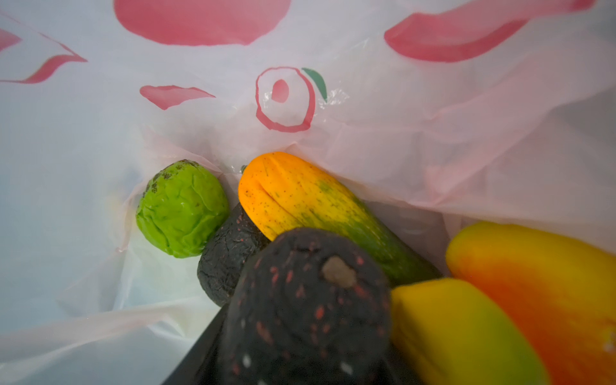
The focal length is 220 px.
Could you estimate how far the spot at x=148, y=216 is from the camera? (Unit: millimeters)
157 millimetres.
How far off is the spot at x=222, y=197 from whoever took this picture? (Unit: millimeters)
175 millimetres.
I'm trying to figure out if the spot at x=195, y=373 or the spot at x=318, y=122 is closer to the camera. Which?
The spot at x=195, y=373.
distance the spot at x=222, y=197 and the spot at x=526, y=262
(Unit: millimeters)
170 millimetres.
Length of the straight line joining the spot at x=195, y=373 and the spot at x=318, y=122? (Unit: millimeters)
130 millimetres.
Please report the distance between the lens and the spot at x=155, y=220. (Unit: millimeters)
156 millimetres.
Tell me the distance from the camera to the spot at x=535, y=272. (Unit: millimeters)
68 millimetres.
